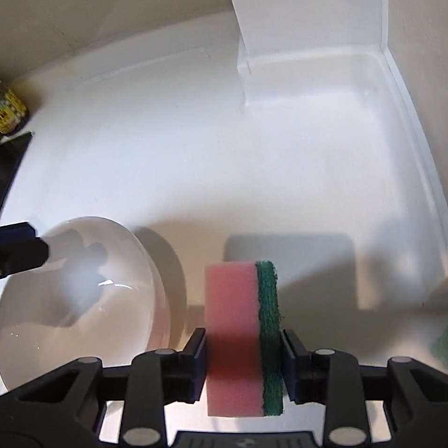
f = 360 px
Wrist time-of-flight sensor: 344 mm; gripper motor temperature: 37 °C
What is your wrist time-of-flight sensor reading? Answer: My wrist time-of-flight sensor reads 344 mm.
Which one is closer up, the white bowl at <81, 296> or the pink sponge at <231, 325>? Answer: the pink sponge
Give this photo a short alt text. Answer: Gripper with a sponge beside a bowl
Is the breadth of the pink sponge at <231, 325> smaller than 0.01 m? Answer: no
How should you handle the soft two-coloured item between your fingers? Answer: Hold it with light, steady pressure so that it neither slips nor gets squashed.
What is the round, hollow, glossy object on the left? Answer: It is a white bowl.
